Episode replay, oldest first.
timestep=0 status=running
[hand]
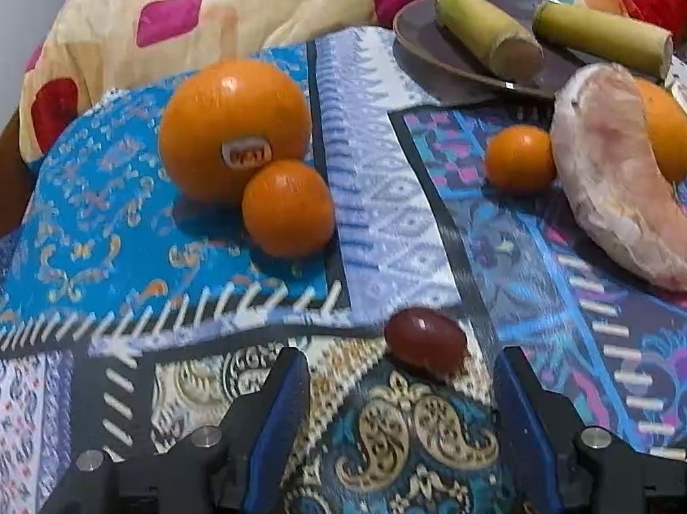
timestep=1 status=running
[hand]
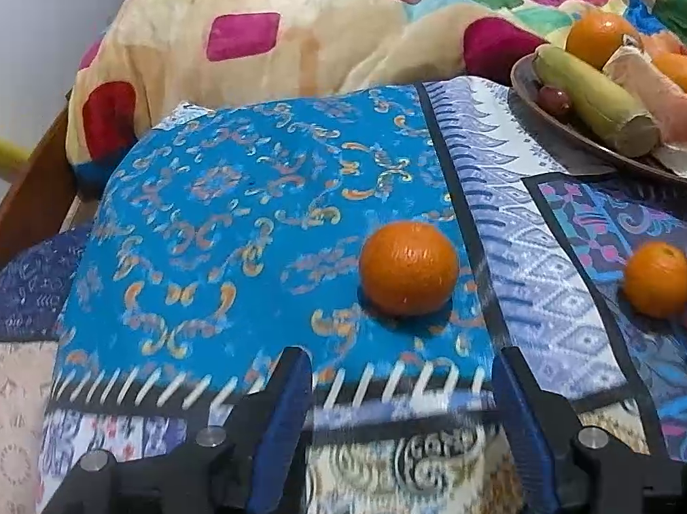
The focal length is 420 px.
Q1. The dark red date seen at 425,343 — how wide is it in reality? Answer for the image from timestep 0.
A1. 1.8 centimetres

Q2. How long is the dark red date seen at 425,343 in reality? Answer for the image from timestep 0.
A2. 2.6 centimetres

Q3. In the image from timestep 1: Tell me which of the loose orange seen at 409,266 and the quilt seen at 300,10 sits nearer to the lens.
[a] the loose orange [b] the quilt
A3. [a] the loose orange

